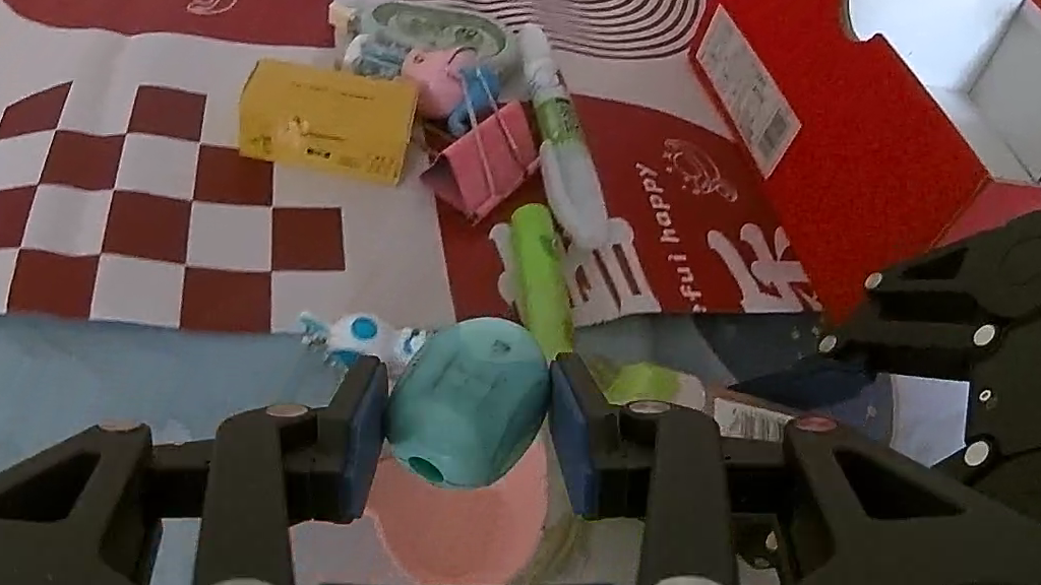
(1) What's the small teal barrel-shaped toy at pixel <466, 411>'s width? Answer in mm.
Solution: ~28 mm
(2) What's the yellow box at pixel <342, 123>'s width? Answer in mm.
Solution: ~41 mm
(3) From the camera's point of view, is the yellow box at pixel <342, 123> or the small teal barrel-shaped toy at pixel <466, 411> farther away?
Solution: The yellow box
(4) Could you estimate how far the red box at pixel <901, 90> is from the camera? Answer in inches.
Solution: ~10.6 in
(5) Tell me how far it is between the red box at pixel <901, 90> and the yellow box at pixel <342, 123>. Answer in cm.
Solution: ~22.6 cm
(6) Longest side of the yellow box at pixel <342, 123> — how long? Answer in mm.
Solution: ~70 mm
